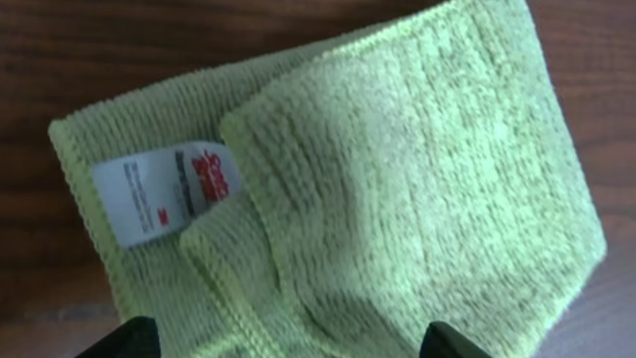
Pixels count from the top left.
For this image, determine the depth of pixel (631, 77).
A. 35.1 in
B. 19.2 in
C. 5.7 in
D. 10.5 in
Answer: D
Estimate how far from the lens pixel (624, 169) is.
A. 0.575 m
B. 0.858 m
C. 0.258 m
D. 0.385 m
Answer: C
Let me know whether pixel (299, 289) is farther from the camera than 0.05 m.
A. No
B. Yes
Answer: B
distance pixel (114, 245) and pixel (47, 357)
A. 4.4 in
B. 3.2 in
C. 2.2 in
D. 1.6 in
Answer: D
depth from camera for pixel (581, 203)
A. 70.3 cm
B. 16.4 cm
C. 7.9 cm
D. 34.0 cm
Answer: B
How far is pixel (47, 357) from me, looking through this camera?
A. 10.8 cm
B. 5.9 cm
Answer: A
